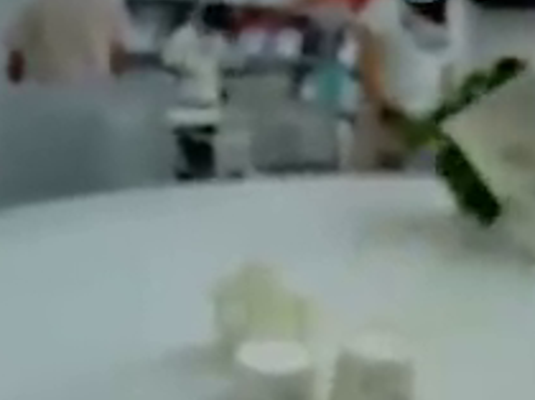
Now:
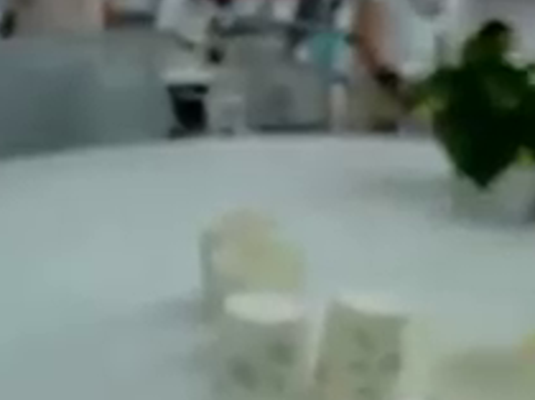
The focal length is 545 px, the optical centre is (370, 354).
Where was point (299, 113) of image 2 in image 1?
[306, 150]
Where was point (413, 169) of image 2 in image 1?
[419, 208]
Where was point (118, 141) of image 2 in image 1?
[128, 186]
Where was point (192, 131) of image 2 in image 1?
[201, 173]
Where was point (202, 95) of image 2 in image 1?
[210, 136]
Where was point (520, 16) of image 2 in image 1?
[522, 46]
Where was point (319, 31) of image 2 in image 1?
[324, 67]
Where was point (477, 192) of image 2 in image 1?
[482, 229]
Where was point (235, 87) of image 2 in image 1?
[242, 127]
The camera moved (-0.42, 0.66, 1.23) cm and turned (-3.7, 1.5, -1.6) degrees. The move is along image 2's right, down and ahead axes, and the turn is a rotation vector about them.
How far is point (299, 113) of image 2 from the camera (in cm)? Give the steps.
Same point in image 1: (306, 150)
Lens distortion: too large to triangulate
Depth by eye ≈ 269.9 cm
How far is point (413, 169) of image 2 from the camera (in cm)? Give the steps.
Same point in image 1: (419, 208)
Lens distortion: too large to triangulate
Depth by eye ≈ 113.6 cm
